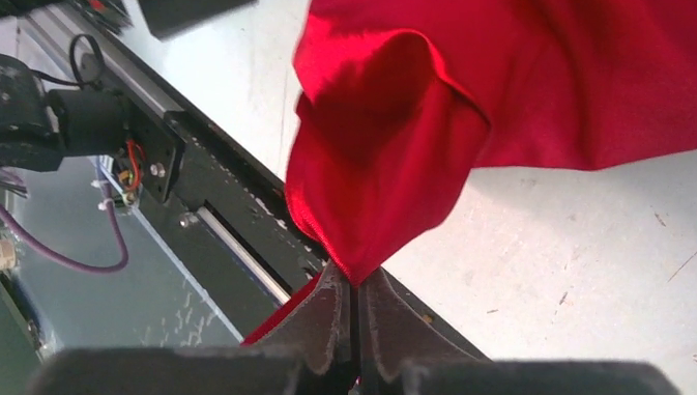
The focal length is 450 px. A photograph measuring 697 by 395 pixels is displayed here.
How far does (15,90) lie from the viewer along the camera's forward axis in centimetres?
36.1

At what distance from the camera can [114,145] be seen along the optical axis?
43.9 cm

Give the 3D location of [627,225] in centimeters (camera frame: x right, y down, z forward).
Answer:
(12.7, 1.3, 19.9)

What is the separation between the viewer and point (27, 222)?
71.5cm

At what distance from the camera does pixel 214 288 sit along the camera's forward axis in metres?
0.405

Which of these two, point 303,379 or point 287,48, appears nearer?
point 303,379

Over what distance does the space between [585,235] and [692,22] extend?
0.097m

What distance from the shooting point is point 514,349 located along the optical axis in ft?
0.787

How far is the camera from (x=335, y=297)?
10.3cm

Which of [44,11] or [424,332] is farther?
[44,11]

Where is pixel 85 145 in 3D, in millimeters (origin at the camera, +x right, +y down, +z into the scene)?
(-242, -47, 417)

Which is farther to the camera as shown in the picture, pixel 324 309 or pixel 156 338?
pixel 156 338

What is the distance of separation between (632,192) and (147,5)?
32.3 cm

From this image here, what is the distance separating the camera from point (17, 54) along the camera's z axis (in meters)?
0.639

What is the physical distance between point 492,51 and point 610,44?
2.00 inches

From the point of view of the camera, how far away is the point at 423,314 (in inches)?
10.93

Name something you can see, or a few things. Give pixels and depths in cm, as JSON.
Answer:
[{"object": "napkin", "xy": [539, 66], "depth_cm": 18.7}]

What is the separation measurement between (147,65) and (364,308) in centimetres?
42.4
